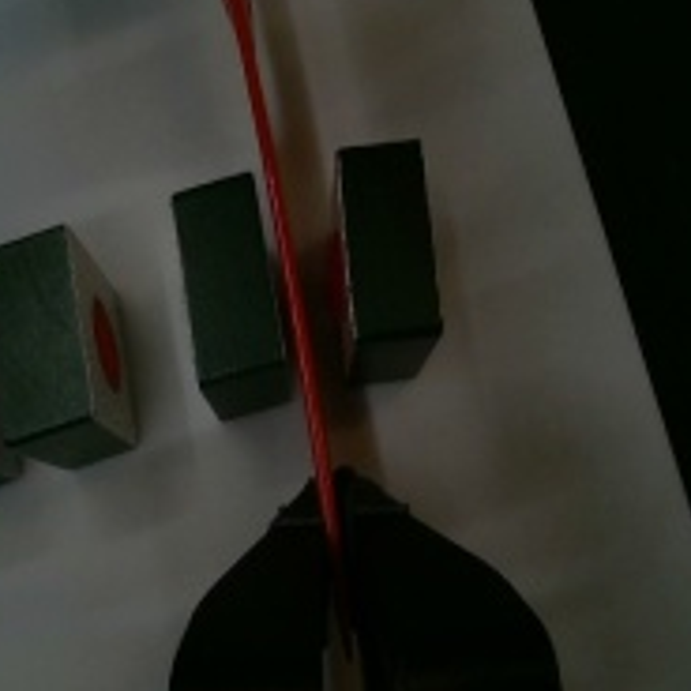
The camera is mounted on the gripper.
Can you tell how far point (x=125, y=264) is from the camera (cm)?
15.1 centimetres, roughly.
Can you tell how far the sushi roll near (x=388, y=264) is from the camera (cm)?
11.9 centimetres, roughly.
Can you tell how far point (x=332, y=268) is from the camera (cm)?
14.5 centimetres, roughly.
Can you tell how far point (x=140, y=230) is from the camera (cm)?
15.3 centimetres, roughly.
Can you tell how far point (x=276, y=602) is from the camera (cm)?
8.1 centimetres, roughly.
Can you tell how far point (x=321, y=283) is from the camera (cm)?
15.2 centimetres, roughly.
